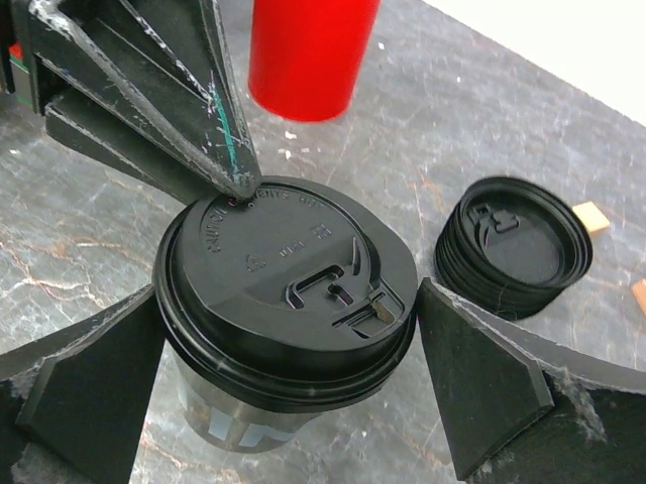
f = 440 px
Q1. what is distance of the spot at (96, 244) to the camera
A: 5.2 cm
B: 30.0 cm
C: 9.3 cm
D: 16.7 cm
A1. B

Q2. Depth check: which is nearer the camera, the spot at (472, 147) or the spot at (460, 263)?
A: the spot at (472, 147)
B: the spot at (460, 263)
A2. B

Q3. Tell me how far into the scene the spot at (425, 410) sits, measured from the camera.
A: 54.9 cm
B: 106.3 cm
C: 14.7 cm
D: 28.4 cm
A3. D

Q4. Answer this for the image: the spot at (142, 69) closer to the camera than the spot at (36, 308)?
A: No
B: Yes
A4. B

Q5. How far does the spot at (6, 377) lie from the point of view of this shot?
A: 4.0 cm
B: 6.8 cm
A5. B

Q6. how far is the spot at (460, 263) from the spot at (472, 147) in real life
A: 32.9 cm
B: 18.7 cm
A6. B

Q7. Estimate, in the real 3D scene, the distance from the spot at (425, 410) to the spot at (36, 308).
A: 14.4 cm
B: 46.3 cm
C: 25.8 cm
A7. C

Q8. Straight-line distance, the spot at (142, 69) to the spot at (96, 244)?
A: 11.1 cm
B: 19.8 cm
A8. B

